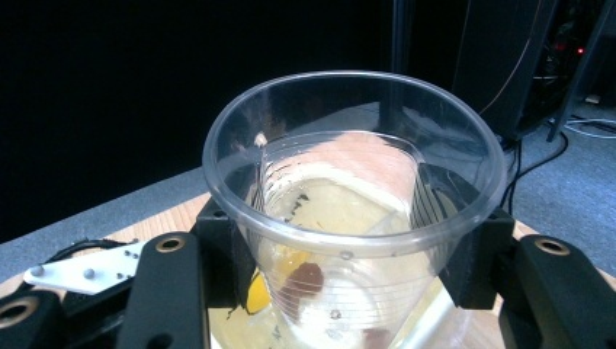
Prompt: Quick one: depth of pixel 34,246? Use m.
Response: 1.18 m

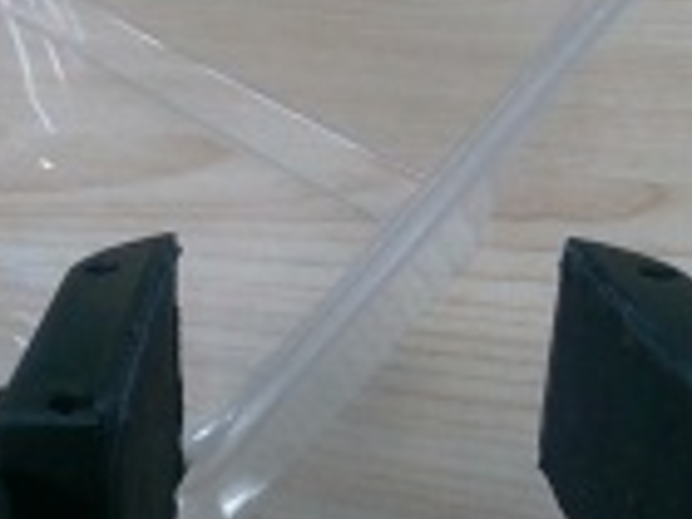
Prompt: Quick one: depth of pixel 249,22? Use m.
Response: 0.23 m

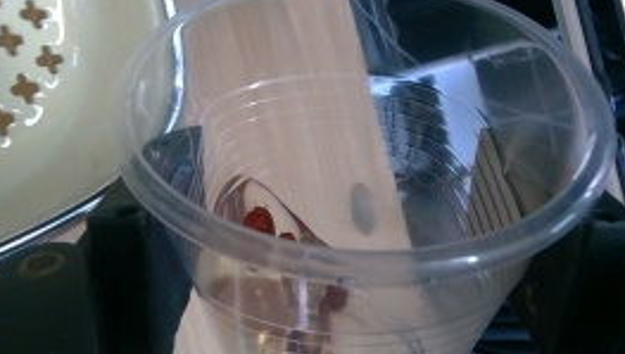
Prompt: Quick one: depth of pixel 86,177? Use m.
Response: 0.12 m

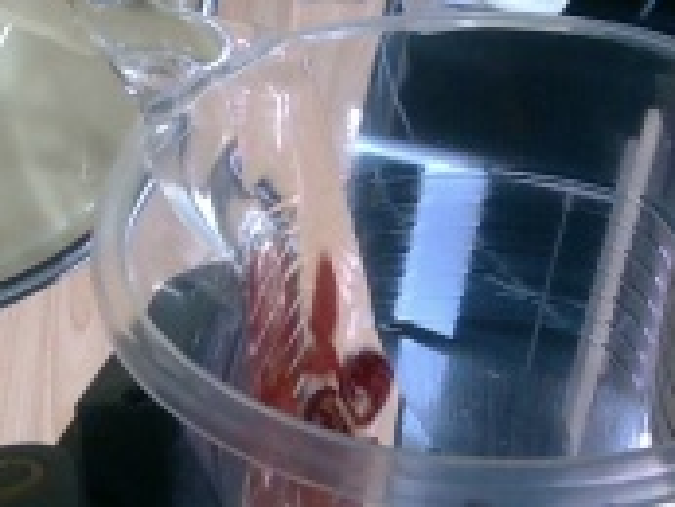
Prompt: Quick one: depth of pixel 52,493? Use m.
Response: 0.07 m

